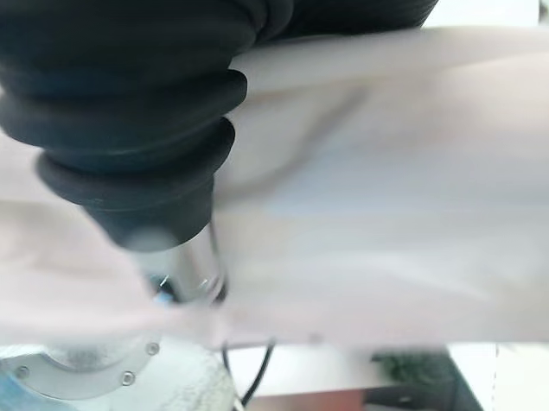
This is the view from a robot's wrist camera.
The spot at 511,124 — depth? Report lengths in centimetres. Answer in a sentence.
The spot at 511,124 lies at roughly 12.2 cm from the camera.
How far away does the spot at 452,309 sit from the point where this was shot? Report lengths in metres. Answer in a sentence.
The spot at 452,309 appears at a camera distance of 0.133 m.
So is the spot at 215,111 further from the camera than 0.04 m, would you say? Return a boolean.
true
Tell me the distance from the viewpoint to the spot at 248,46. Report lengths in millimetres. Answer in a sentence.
Looking through the camera, the spot at 248,46 is about 66 mm away.
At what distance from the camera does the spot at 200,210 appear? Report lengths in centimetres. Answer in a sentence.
The spot at 200,210 has a depth from the camera of 8.7 cm.
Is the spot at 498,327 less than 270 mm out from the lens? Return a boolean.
true
